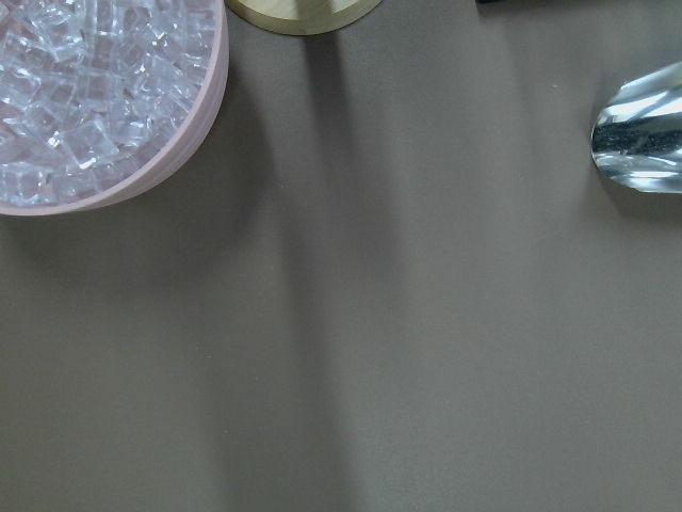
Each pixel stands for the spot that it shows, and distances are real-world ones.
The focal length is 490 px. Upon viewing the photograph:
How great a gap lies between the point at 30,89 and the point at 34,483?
270 mm

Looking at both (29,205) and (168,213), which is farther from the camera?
(168,213)

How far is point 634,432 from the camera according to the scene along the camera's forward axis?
32.4 centimetres

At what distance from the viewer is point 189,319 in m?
0.34

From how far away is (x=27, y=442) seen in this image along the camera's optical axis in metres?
0.35

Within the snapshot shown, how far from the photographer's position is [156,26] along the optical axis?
11.61 inches

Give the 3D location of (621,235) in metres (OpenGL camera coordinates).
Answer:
(0.187, 0.013, -0.329)

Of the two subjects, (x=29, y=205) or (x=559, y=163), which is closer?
(x=29, y=205)

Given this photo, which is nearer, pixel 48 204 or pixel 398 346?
pixel 48 204

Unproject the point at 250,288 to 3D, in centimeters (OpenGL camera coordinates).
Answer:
(-6.4, -2.4, -34.3)

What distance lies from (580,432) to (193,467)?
0.26m

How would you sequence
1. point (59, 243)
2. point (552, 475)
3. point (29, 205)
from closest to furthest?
point (29, 205), point (552, 475), point (59, 243)

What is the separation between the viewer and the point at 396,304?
33.7 cm

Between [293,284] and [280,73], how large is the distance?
14.9 cm

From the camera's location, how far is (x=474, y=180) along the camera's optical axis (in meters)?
0.34

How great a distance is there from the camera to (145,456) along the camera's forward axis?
1.126ft

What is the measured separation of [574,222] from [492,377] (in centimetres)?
11.8

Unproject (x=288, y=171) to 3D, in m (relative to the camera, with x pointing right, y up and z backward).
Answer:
(-0.038, 0.058, -0.344)

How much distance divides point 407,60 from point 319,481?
0.30 m

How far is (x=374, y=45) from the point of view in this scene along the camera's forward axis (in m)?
0.34

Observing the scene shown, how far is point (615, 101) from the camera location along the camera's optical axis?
1.033ft

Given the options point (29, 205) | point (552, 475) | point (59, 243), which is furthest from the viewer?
point (59, 243)

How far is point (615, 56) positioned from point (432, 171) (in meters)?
0.15
